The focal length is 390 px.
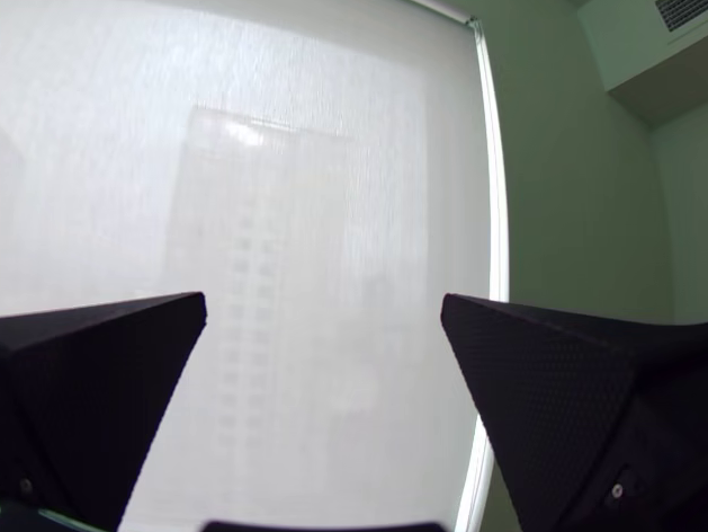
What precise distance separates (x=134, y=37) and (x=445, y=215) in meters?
0.568

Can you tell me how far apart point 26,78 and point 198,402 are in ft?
1.706

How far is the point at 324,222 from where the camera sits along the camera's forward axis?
21.03 inches

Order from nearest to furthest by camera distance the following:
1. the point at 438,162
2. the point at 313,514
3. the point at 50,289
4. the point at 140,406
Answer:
1. the point at 140,406
2. the point at 50,289
3. the point at 313,514
4. the point at 438,162

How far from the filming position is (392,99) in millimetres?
596

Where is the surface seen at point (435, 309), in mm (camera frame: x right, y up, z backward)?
(128, -70, -602)

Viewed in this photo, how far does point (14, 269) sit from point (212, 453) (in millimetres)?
352

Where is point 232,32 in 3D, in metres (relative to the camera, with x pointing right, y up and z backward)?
(-0.184, 0.352, -0.490)

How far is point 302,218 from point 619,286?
0.854 m

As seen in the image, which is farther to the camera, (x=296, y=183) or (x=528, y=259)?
(x=528, y=259)

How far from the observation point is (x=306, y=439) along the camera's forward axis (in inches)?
20.07

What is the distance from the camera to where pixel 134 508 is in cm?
39.3

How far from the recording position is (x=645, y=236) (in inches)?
37.58

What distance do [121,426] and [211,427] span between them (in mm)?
453

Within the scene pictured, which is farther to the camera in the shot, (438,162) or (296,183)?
(438,162)

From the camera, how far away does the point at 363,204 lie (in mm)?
561

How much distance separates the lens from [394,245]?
0.578 m

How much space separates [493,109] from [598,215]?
0.407 metres

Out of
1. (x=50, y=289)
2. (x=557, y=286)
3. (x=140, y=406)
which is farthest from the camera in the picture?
(x=557, y=286)

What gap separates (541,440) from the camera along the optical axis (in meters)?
0.065

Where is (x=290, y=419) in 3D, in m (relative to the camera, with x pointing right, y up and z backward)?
(-0.083, -0.215, -0.502)

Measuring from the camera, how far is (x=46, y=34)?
1.192 feet

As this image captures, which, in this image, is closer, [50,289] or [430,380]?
[50,289]
